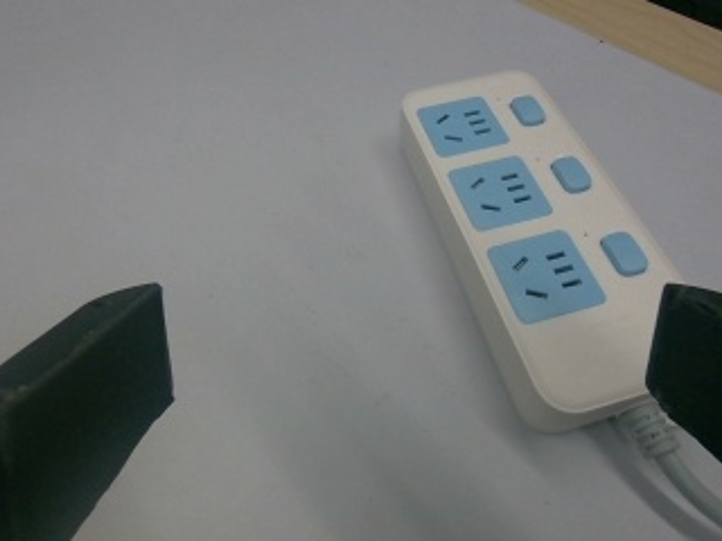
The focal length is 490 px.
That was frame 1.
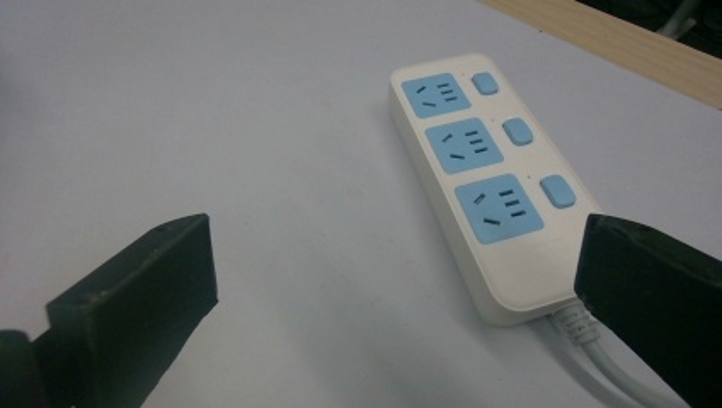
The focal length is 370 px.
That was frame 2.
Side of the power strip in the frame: right.
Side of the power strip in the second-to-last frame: right.
